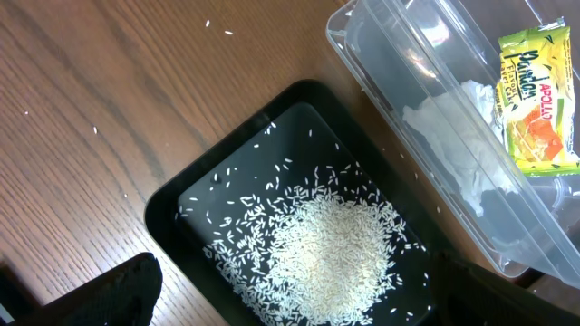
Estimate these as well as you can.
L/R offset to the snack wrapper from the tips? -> right by 8 inches
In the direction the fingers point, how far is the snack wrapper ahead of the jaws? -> roughly 7 inches
